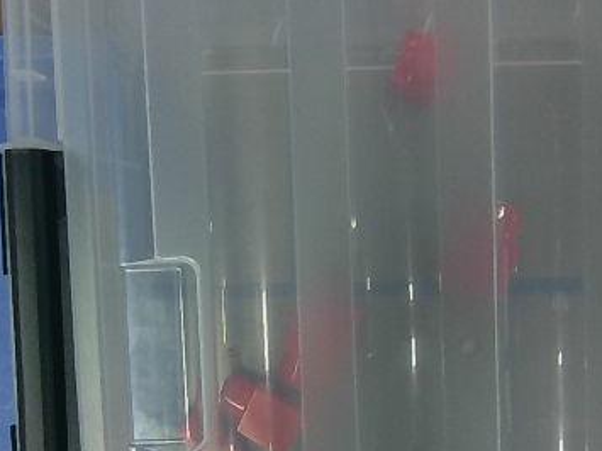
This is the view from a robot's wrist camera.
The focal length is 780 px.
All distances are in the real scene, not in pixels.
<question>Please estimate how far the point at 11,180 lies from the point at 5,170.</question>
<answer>0.5 centimetres</answer>
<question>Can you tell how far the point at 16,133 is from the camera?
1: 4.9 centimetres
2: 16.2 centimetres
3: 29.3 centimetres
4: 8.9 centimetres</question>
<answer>3: 29.3 centimetres</answer>
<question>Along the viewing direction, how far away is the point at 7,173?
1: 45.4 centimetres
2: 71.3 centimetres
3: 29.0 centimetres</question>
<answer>3: 29.0 centimetres</answer>
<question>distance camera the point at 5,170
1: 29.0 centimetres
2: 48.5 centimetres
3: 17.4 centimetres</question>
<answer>1: 29.0 centimetres</answer>
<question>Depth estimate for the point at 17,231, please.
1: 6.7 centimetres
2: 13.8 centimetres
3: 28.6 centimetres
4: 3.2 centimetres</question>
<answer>3: 28.6 centimetres</answer>
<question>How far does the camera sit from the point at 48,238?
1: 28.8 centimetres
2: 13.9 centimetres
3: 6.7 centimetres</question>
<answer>1: 28.8 centimetres</answer>
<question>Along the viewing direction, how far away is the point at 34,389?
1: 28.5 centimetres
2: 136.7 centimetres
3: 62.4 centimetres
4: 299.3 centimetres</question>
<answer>1: 28.5 centimetres</answer>
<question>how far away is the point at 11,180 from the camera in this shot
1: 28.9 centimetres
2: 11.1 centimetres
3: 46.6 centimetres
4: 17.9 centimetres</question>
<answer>1: 28.9 centimetres</answer>
